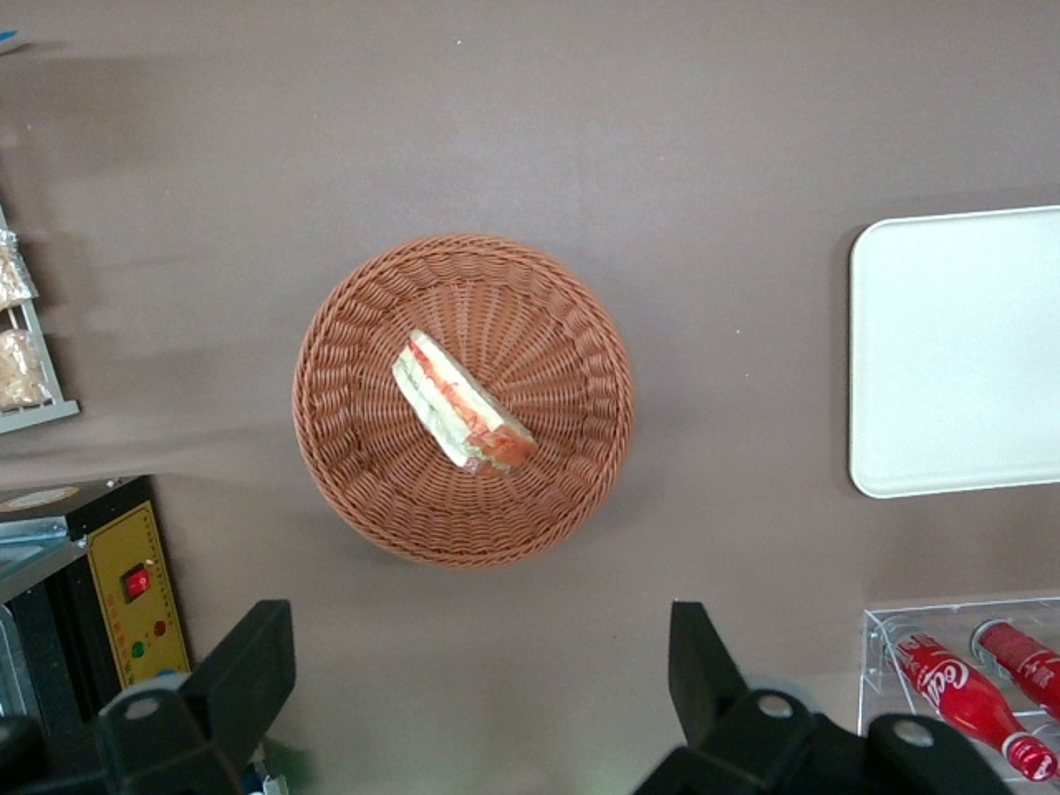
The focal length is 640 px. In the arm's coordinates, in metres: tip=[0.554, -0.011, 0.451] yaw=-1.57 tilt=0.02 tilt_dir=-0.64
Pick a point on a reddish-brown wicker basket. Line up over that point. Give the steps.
Reddish-brown wicker basket: at (494, 298)
Spot straight below the gripper: (513, 392)
Error right in the picture ≈ -0.016 m
Error up in the picture ≈ 0.085 m
Picture right, in the arm's axes = (cos(yaw), sin(yaw)) = (cos(-1.57), sin(-1.57)) = (0.001, -1.000)
Picture up, in the arm's axes = (-sin(yaw), cos(yaw)) = (1.000, 0.001)
Move = error right × picture right + error up × picture up = -0.016 × (0.001, -1.000) + 0.085 × (1.000, 0.001) = (0.085, 0.016) m
New position = tip + move = (0.554, -0.011) + (0.085, 0.016) = (0.639, 0.005) m
Distance to move = √(0.085² + 0.016²) = 0.086 m
Lined up before moving (within 0.02 m)? 0.086 ≥ 0.02, so no
